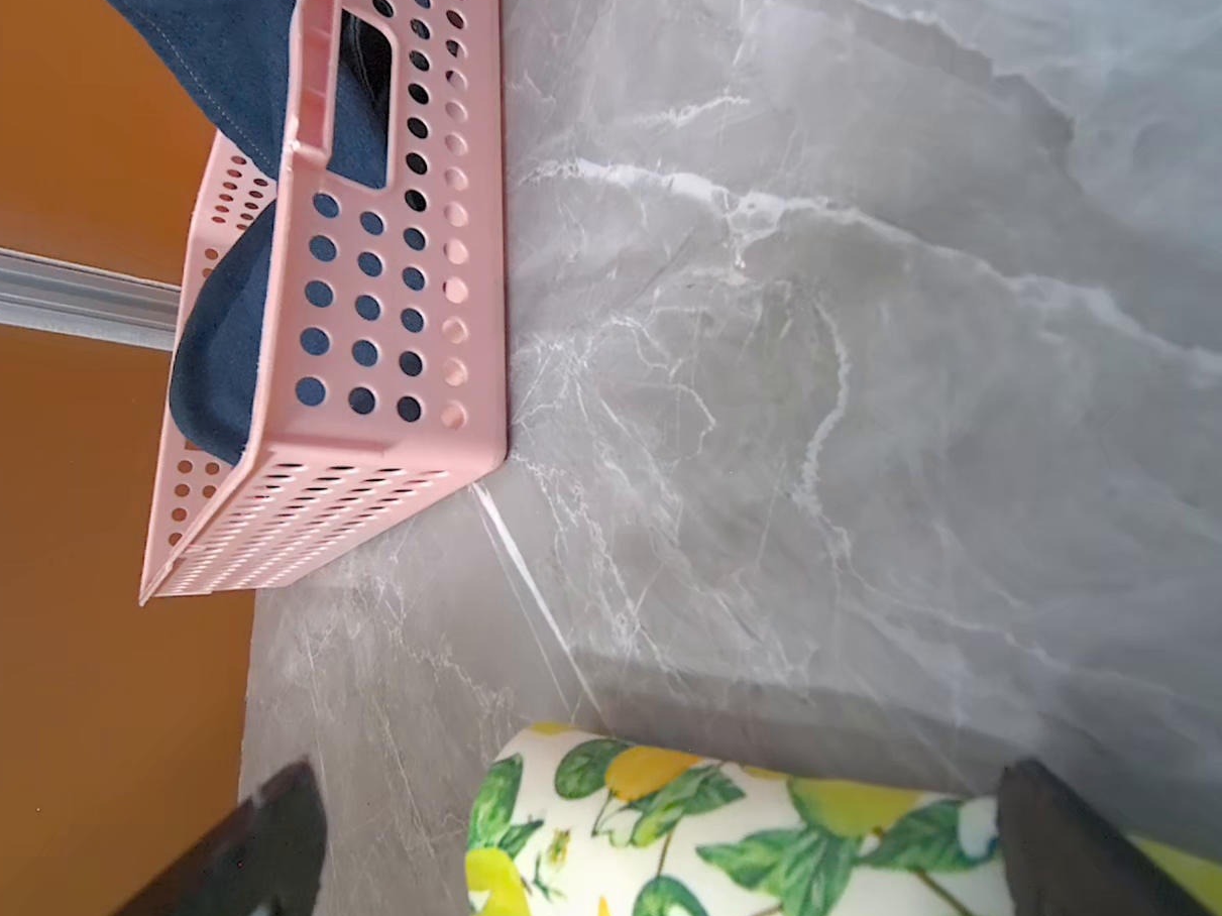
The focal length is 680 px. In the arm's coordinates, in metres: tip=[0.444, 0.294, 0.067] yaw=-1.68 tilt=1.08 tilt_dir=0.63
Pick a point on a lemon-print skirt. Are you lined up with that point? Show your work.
Lemon-print skirt: at (691, 897)
Going straight down, the gripper lands at: (864, 746)
Error right in the image ≈ -0.017 m
Error up in the image ≈ -0.021 m
Image right, in the arm's axes = (cos(yaw), sin(yaw)) = (cos(-1.68), sin(-1.68)) = (-0.109, -0.994)
Image up, in the arm's axes = (-sin(yaw), cos(yaw)) = (0.994, -0.109)
Move = error right × image right + error up × image up = -0.017 × (-0.109, -0.994) + (-0.021) × (0.994, -0.109) = (-0.019, 0.019) m
Goal = tip + move = (0.444, 0.294) + (-0.019, 0.019) = (0.425, 0.313) m
Distance to move = √((-0.019)² + 0.019²) = 0.027 m
Lined up (within 0.02 m)? 0.027 ≥ 0.02, so no
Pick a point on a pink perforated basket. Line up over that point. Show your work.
Pink perforated basket: at (381, 363)
Going straight down, the gripper lands at: (864, 746)
Error right in the image ≈ -0.134 m
Error up in the image ≈ 0.091 m
Image right, in the arm's axes = (cos(yaw), sin(yaw)) = (cos(-1.68), sin(-1.68)) = (-0.109, -0.994)
Image up, in the arm's axes = (-sin(yaw), cos(yaw)) = (0.994, -0.109)
Move = error right × image right + error up × image up = -0.134 × (-0.109, -0.994) + 0.091 × (0.994, -0.109) = (0.105, 0.123) m
Goal = tip + move = (0.444, 0.294) + (0.105, 0.123) = (0.549, 0.417) m
Distance to move = √(0.105² + 0.123²) = 0.162 m
Lined up before the move (within 0.02 m)? 0.162 ≥ 0.02, so no
